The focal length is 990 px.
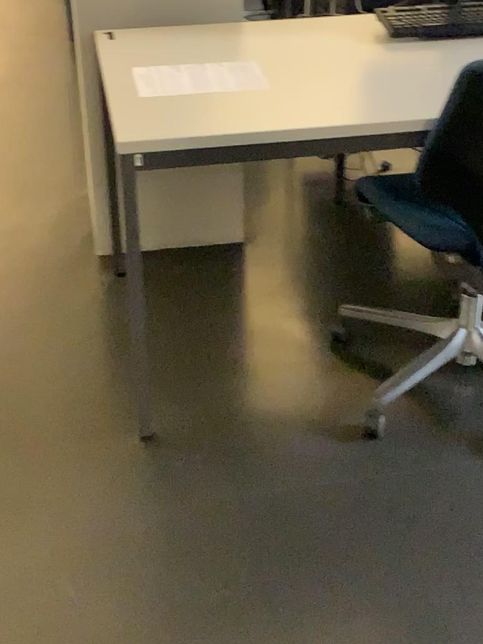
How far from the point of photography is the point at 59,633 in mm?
1834

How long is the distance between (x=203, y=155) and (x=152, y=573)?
2.64ft

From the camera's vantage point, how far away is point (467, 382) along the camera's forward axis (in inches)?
96.3

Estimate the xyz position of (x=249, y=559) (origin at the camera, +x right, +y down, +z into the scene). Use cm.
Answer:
(2, 45, 198)

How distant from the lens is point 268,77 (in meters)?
2.23

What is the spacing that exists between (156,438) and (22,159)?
1.73 metres

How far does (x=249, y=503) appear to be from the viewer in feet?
6.92

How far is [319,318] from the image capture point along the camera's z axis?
8.92 ft

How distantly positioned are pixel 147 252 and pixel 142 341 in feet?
1.45

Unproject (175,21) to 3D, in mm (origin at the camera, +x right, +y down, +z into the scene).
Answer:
(-181, -820, 2632)

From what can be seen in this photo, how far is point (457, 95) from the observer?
1.90 metres

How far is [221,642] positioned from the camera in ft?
5.96

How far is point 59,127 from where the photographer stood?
3.89 meters

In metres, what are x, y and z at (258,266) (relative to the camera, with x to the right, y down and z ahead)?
(0.05, -0.16, 2.93)

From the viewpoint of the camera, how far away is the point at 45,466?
87.0 inches
